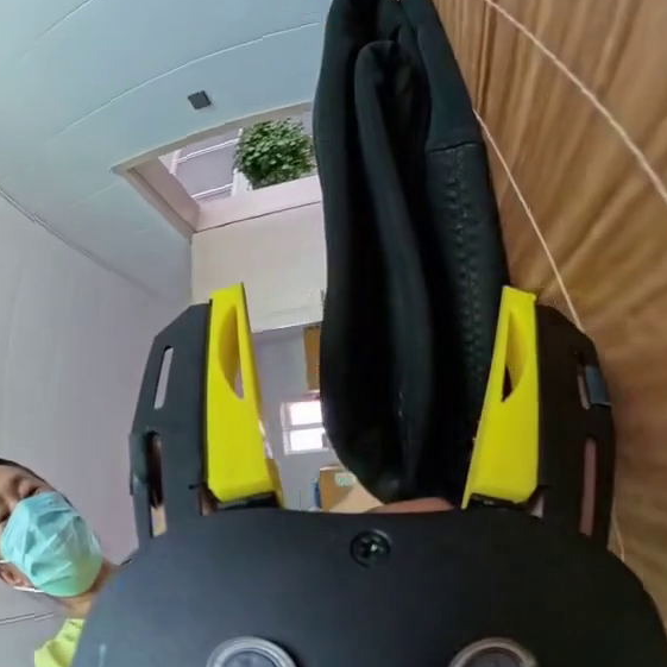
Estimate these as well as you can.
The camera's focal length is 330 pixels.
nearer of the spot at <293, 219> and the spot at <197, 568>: the spot at <197, 568>
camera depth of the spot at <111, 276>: 2.88 meters
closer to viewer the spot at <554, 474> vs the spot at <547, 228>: the spot at <554, 474>
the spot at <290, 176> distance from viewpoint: 2.87 meters
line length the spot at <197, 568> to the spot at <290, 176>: 3.21 meters
